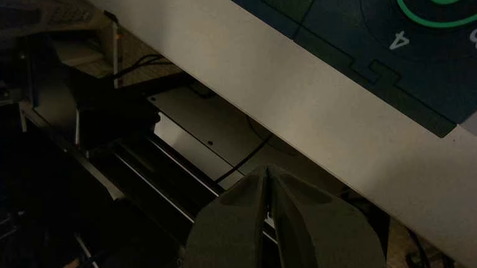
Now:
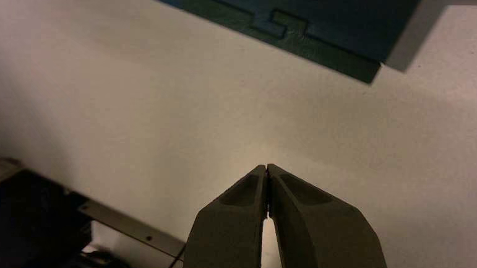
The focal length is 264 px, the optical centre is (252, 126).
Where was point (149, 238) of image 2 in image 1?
[209, 144]
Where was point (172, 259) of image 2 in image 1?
[229, 168]
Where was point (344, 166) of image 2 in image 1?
out of view
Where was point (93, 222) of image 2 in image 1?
[158, 114]
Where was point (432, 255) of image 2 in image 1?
out of view
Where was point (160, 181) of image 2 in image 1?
[268, 51]
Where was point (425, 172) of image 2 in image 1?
out of view
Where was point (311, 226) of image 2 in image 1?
on the gripper
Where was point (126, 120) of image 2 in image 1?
out of view
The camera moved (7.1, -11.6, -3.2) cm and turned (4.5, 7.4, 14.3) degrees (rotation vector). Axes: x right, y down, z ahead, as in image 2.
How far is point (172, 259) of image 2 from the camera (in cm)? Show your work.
Match in image 1: (229, 168)
Lens distortion: small
With the camera's turn undone = (229, 168) rotated by (-4.5, -7.4, -14.3) degrees = (208, 199)
Shift in y = 199 − 259 = -60 px
Pixels from centre = 199 − 126 = 73 px
Depth = (focal length × move down − pixels from centre × move ahead) ÷ shift = (264 × (-11.6) − 73 × (-3.2)) ÷ (-60) = (-3062.4 − (-233.6)) ÷ (-60) = -2828.8 ÷ (-60) = 47.1 cm
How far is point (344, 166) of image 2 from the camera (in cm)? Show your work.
Match in image 1: out of view, so can't triangulate
Depth ≈ 23.1 cm
